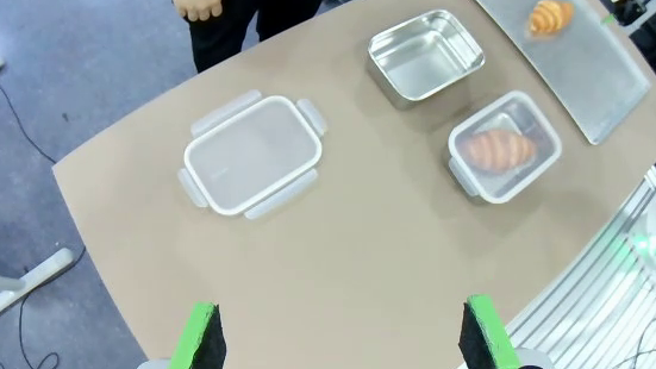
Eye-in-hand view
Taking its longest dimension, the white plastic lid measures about 186 mm.
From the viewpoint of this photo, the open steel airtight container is 724 mm away.
